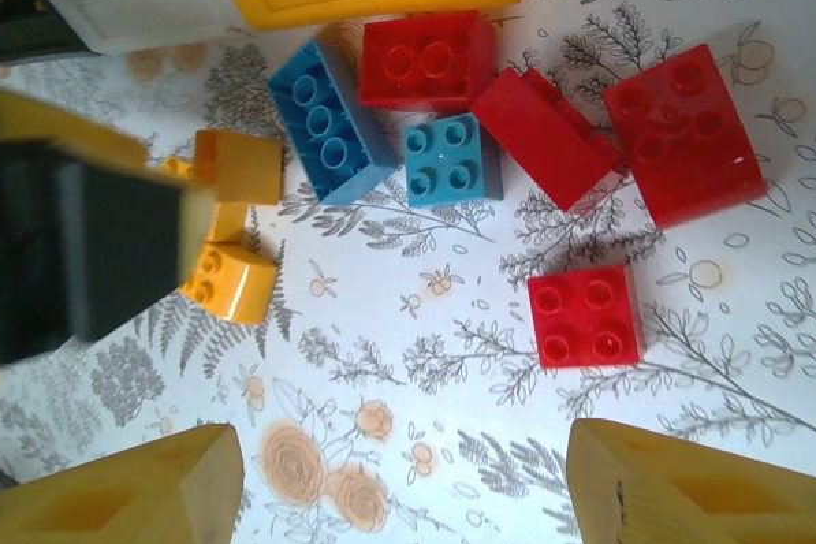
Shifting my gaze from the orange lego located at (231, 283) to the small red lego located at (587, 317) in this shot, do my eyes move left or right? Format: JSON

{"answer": "right"}

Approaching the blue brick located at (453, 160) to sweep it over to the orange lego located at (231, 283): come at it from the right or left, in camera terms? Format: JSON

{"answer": "right"}

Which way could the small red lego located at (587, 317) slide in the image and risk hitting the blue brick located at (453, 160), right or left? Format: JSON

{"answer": "left"}

